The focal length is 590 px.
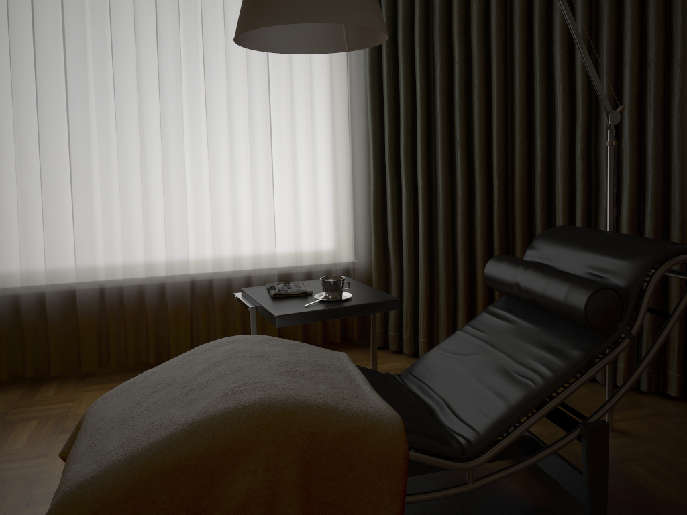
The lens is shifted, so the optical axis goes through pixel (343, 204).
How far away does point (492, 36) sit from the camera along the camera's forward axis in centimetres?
283

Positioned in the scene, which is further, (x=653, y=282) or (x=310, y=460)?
(x=653, y=282)

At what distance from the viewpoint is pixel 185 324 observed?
121 inches

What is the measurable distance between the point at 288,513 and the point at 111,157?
7.01ft

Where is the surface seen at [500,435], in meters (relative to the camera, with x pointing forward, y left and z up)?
(1.54, -0.41, -0.60)

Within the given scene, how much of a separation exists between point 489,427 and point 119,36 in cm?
247

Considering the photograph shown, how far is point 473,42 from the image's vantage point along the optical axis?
9.42 ft

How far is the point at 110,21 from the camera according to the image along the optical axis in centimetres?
290

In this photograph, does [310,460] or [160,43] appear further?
[160,43]

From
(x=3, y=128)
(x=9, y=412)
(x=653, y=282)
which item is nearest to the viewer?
(x=653, y=282)

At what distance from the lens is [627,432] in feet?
7.35

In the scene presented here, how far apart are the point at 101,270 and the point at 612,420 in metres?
2.42

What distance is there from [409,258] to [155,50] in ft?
5.49

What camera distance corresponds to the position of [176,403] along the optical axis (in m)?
1.48

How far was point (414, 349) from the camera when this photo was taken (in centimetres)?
314

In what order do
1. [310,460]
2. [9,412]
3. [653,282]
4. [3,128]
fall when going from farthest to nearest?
1. [3,128]
2. [9,412]
3. [653,282]
4. [310,460]

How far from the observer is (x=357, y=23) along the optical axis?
1553 mm

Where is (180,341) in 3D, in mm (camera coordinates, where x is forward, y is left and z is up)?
(3084, 847, -716)

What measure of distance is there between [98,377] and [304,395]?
6.48ft

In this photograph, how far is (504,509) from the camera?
5.84 ft

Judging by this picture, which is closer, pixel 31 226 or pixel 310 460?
pixel 310 460

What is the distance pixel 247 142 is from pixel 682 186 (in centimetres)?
204

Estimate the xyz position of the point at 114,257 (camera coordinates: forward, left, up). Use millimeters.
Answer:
(2990, 1156, -271)
